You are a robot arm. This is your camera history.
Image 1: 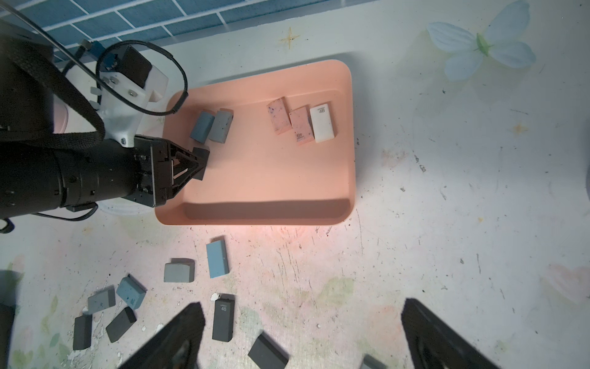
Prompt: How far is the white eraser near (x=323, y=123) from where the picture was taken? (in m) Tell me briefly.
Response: 0.281m, roughly.

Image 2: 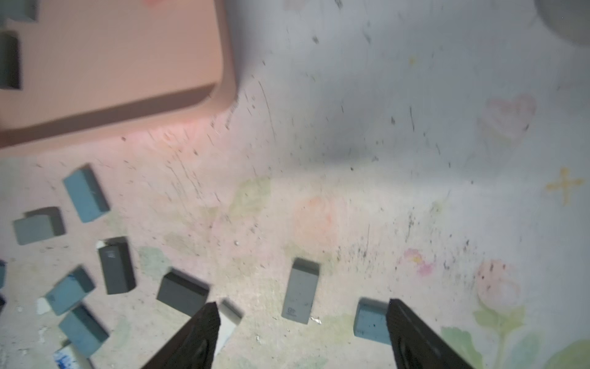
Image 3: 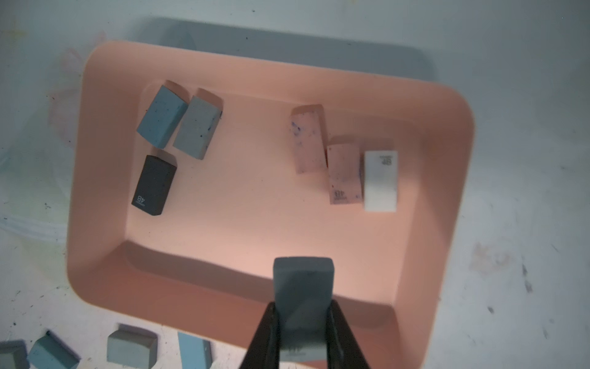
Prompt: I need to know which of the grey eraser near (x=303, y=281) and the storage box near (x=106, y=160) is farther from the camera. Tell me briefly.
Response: My answer is the storage box.

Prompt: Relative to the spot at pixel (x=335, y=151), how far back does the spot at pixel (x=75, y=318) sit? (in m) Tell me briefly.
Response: 0.045m behind.

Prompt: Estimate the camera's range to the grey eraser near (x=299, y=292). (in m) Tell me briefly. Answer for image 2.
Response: I'd say 0.185m.

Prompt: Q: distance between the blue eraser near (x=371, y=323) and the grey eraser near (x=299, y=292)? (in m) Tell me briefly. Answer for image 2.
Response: They're about 0.067m apart.

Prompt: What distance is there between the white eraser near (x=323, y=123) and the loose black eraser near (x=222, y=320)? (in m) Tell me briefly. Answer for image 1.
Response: roughly 0.278m

